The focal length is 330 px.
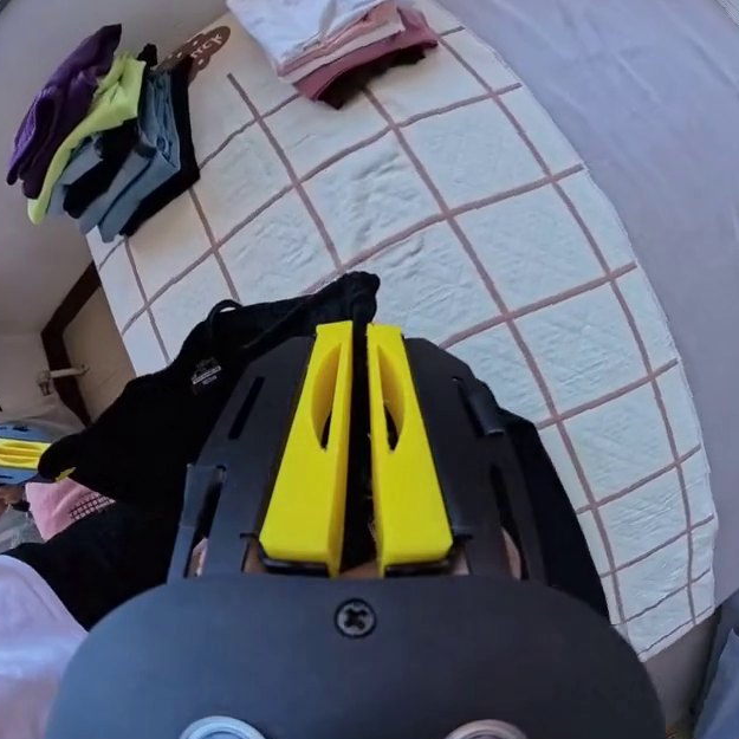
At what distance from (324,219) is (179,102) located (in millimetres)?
458

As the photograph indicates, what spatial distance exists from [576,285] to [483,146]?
258mm

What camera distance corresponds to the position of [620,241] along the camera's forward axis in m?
0.406

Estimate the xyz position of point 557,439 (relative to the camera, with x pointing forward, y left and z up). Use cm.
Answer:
(45.0, -28.6, -10.6)

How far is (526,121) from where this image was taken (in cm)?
41.2

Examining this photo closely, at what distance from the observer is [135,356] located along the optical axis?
0.562 meters

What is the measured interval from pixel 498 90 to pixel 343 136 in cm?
27.8

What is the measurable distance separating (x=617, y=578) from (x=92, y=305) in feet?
6.954

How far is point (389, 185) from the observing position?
1.509 feet

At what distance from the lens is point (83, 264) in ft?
3.461

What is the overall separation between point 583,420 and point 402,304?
1.084ft

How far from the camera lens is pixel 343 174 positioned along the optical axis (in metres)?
0.469

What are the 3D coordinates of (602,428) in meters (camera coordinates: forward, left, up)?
(0.438, -0.365, -0.092)

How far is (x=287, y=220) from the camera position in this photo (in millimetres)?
491

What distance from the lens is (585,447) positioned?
1.461ft

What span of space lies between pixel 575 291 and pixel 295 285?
42.8 cm

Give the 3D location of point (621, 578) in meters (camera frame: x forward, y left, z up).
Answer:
(0.451, -0.489, -0.404)

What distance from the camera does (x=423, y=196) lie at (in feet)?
1.488
